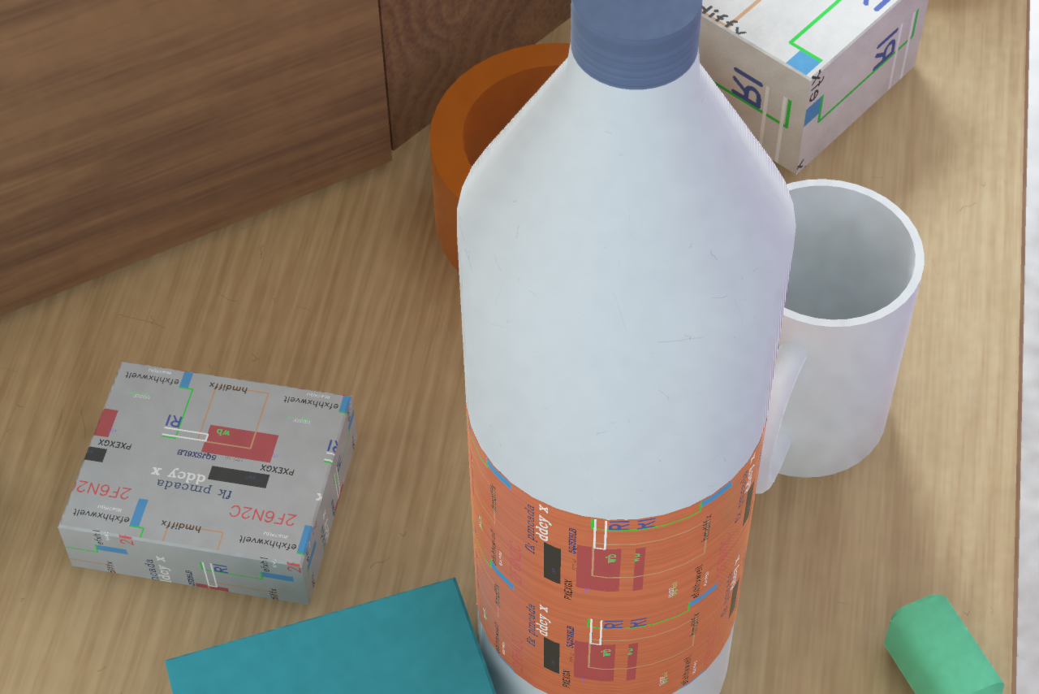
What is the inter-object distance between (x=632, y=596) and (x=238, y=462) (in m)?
0.190

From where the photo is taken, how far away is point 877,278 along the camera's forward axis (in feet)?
2.399

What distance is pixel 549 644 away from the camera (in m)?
0.621

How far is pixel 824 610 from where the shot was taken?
2.333ft

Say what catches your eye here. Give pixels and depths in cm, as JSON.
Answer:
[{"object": "bottle", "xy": [618, 362], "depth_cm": 49.4}, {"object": "mug", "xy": [839, 357], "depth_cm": 68.4}]

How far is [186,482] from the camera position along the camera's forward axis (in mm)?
713

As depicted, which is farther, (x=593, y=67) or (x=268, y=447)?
(x=268, y=447)

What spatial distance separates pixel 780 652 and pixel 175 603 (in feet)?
0.710

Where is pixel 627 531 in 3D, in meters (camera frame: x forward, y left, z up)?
(0.558, -0.030, -0.052)

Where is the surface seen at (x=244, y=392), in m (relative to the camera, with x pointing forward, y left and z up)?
(0.736, 0.101, -0.017)

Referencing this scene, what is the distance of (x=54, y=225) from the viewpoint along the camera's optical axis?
0.768m

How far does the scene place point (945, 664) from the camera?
2.194 feet

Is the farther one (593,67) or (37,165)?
(37,165)

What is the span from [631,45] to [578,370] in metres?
0.091

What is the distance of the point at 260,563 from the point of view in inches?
27.39

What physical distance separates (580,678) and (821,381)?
14.2 cm

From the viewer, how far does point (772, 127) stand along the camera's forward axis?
825 millimetres

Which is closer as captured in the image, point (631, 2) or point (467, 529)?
point (631, 2)
